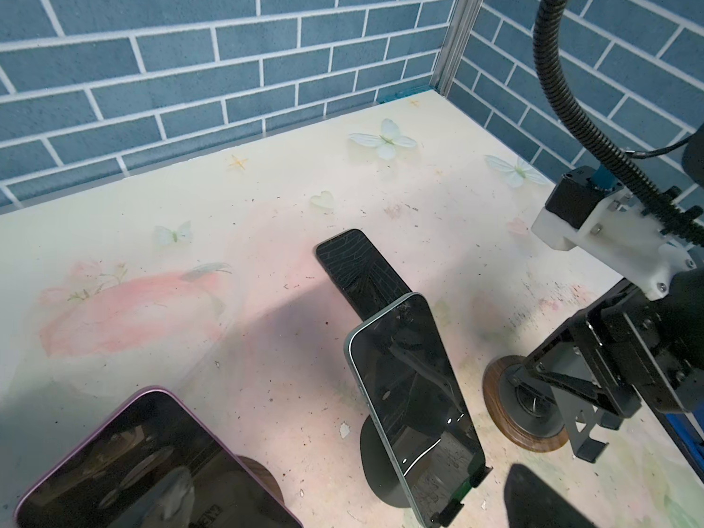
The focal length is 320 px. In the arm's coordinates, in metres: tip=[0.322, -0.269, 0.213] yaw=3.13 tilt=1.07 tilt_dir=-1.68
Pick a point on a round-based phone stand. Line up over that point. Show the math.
Round-based phone stand: at (381, 477)
Spot straight below the gripper: (302, 511)
Gap right in the picture ~ 0.068 m
Gap up in the picture ~ 0.024 m
Picture right, in the arm's axes = (cos(yaw), sin(yaw)) = (cos(3.13), sin(3.13)) = (-1.000, 0.012)
Picture up, in the arm's axes = (-sin(yaw), cos(yaw)) = (-0.012, -1.000)
Move = gap right * picture right + gap up * picture up = 0.068 * (-1.000, 0.012) + 0.024 * (-0.012, -1.000) = (-0.068, -0.023) m
Target = tip + move = (0.322, -0.269) + (-0.068, -0.023) = (0.254, -0.292) m
Length of the move = sqrt((-0.068)**2 + (-0.023)**2) = 0.072 m
Already lined up (within 0.02 m)? 0.072 >= 0.02, so no
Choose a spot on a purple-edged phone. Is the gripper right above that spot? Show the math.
Purple-edged phone: at (143, 469)
Spot straight below the gripper: (302, 511)
Gap right in the picture ~ -0.086 m
Gap up in the picture ~ 0.013 m
Picture right, in the arm's axes = (cos(yaw), sin(yaw)) = (cos(3.13), sin(3.13)) = (-1.000, 0.012)
Picture up, in the arm's axes = (-sin(yaw), cos(yaw)) = (-0.012, -1.000)
Move = gap right * picture right + gap up * picture up = -0.086 * (-1.000, 0.012) + 0.013 * (-0.012, -1.000) = (0.086, -0.014) m
Target = tip + move = (0.322, -0.269) + (0.086, -0.014) = (0.408, -0.283) m
Length of the move = sqrt(0.086**2 + (-0.014)**2) = 0.087 m
Lined up (within 0.02 m)? 0.087 >= 0.02, so no
